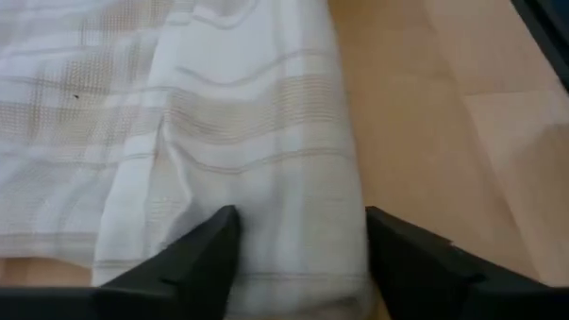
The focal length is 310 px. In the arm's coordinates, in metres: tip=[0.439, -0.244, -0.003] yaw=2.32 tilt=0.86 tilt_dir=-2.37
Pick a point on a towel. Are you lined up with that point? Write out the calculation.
Towel: pixel (157, 109)
Spot straight below the gripper: (297, 226)
Error right in the image ≈ -0.059 m
Error up in the image ≈ 0.052 m
Image right, in the arm's axes = (cos(yaw), sin(yaw)) = (cos(2.32), sin(2.32)) = (-0.681, 0.732)
Image up, in the arm's axes = (-sin(yaw), cos(yaw)) = (-0.732, -0.681)
Move = error right · image right + error up · image up = -0.059 · (-0.681, 0.732) + 0.052 · (-0.732, -0.681) = (0.002, -0.079) m
Target = tip + move = (0.439, -0.244) + (0.002, -0.079) = (0.441, -0.323) m
Length of the move = √(0.002² + (-0.079)²) = 0.079 m
Lined up (within 0.02 m)? 0.079 ≥ 0.02, so no
